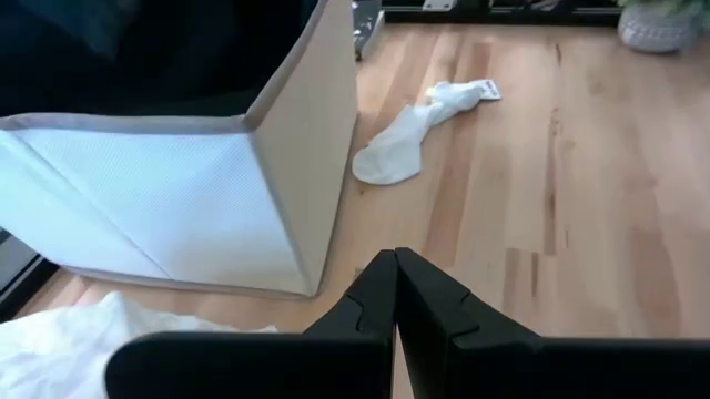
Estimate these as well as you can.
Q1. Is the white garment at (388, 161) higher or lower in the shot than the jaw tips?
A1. Higher.

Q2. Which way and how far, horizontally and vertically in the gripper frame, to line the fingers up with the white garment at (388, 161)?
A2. 1.1in to the right and 1.9in down.

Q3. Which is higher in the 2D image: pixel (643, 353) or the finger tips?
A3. The finger tips.

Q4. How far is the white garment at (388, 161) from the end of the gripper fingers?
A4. 13.6in.

